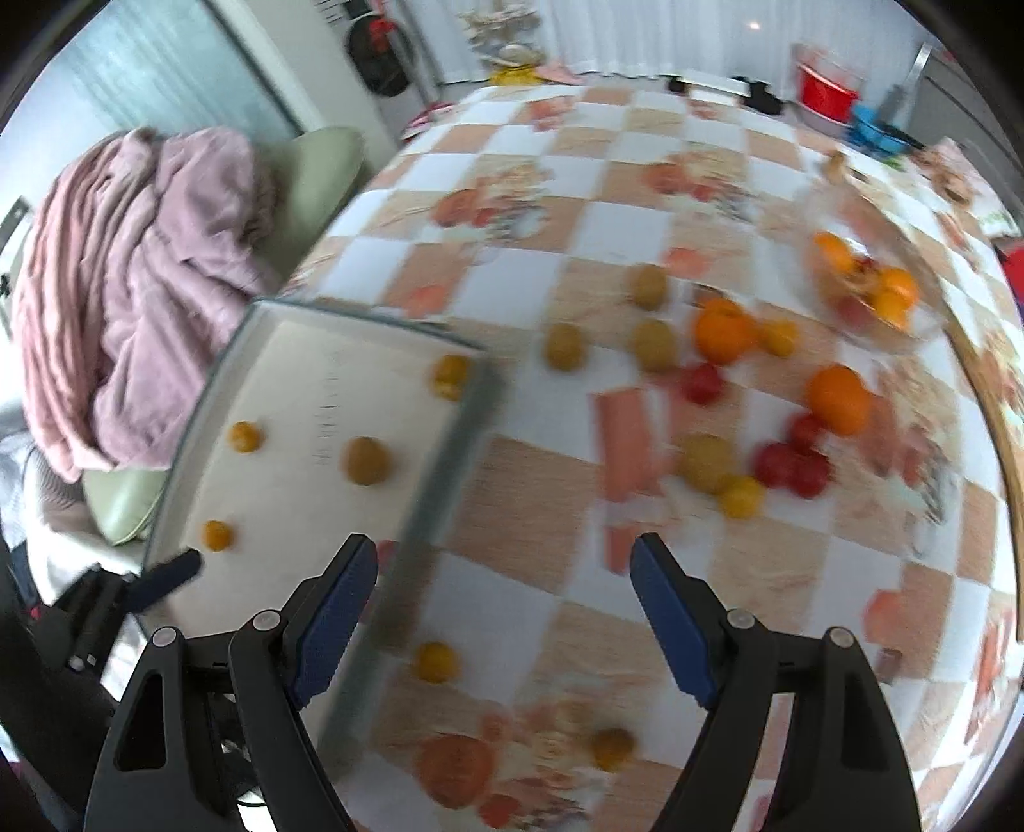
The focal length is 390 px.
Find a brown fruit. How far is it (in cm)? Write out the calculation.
Location: (368, 460)
Edges: (367, 437), (367, 485)
Span in the image = 485 − 437 = 48 px
Physical span ≈ 2.5 cm
Depth = focal length × physical span ÷ span in the image = 390 × 2.5 ÷ 48 = 20.3 cm
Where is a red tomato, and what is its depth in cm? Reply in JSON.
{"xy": [773, 460], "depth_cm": 15.1}
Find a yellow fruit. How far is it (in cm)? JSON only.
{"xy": [435, 660], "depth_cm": 16.2}
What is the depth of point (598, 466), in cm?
19.1
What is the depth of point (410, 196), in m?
0.31
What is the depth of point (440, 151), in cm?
32.7
